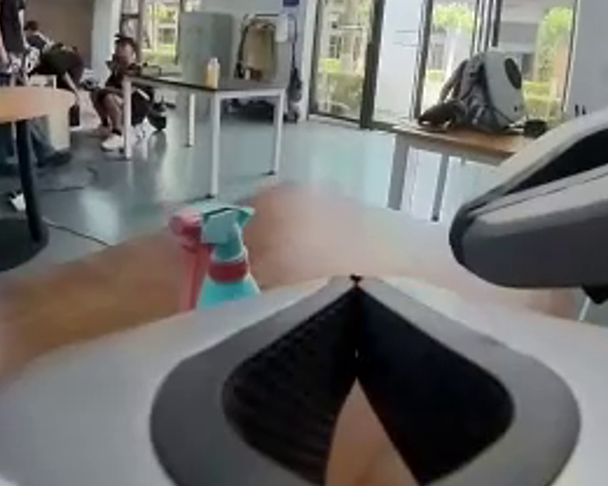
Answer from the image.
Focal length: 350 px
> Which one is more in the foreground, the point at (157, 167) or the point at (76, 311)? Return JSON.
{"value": "point at (76, 311)"}
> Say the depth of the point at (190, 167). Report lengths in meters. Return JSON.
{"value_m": 2.89}
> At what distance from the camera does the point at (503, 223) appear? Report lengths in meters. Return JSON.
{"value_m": 0.10}
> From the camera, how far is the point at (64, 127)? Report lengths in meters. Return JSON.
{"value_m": 2.81}
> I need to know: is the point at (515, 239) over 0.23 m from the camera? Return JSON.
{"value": false}
